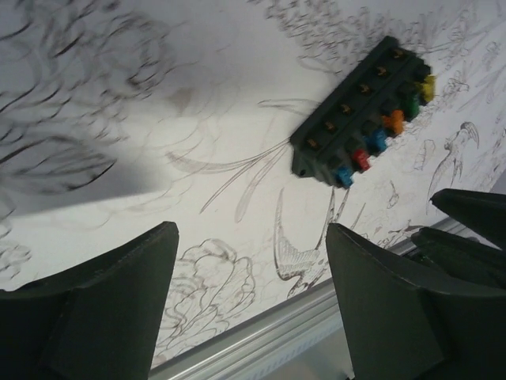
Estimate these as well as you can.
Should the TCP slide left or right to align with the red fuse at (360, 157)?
right

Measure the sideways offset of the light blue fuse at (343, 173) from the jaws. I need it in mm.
right by 62 millimeters

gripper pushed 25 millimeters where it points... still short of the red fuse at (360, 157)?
yes

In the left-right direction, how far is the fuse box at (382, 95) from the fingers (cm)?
right by 8.5 centimeters

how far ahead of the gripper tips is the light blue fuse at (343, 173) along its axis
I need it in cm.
about 4.9 centimeters

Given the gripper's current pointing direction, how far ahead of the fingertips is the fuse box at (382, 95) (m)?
about 0.083 meters

